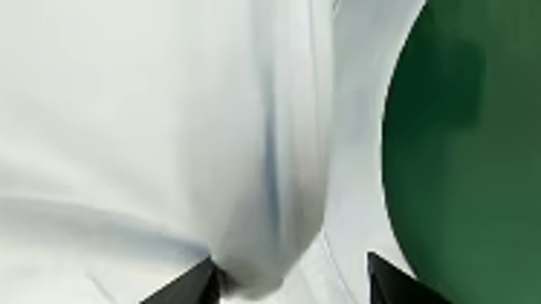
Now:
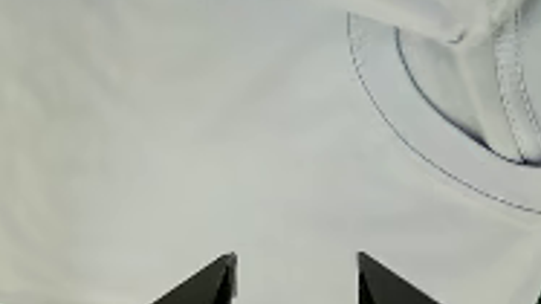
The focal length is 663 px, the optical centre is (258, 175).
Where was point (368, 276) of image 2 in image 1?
on the gripper
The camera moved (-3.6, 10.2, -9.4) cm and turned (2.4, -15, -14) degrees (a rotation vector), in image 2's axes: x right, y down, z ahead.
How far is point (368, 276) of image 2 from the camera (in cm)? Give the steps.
Match in image 1: it moves with the camera, so can't triangulate
Depth ~ 14.9 cm
